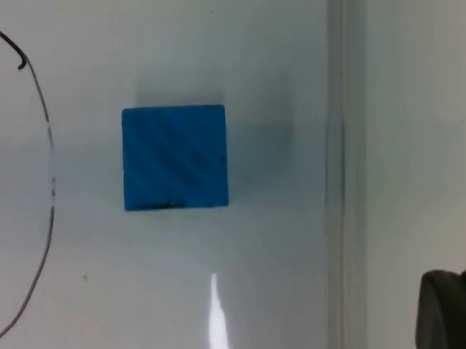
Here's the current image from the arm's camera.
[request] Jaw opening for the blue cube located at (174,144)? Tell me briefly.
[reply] The blue cube located at (174,144) is approximately 0.05 meters in width.
